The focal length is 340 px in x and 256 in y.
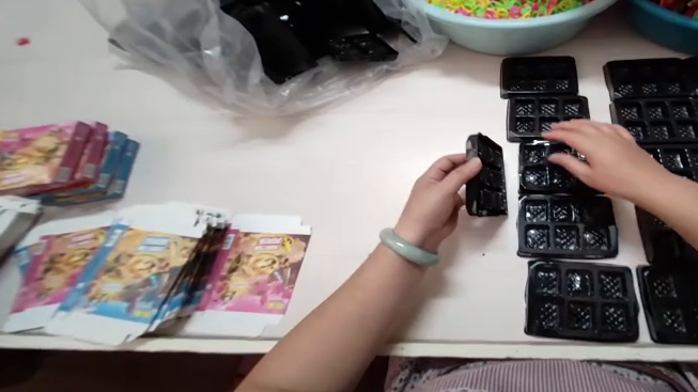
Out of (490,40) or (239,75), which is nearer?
(490,40)

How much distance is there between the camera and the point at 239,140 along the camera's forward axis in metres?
0.598

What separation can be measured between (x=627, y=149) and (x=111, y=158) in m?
0.694

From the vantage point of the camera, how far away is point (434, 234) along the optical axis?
329 millimetres

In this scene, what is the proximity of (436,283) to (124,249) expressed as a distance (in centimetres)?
37.8

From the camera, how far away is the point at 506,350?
345 mm

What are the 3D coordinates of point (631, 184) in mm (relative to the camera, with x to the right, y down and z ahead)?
(240, -8, 238)

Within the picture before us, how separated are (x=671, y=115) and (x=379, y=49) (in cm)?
44.6

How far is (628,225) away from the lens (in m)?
0.329

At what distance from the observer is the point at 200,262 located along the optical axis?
524 mm

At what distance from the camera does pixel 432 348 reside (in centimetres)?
37.6

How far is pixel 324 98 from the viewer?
55.8cm

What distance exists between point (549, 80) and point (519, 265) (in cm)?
35.9

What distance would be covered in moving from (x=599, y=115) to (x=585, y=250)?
0.249 m

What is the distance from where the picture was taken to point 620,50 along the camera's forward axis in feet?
1.323

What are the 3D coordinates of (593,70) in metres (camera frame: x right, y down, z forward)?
(0.358, -0.253, 0.410)

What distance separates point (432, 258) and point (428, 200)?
0.074 metres

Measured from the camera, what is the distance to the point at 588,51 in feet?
1.393

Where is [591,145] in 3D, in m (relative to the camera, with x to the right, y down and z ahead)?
(0.222, -0.060, 0.266)
